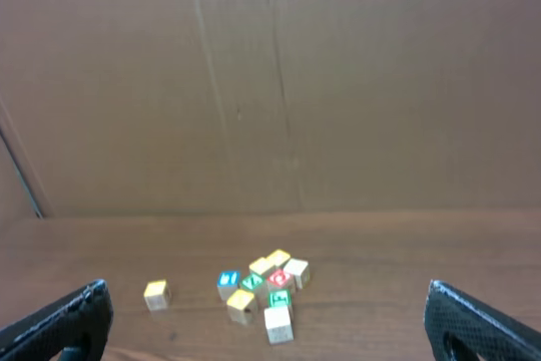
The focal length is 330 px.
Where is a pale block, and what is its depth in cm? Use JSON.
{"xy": [277, 314], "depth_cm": 41.4}
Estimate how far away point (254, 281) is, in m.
0.48
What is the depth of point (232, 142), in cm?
70.0
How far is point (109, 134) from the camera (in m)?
0.80
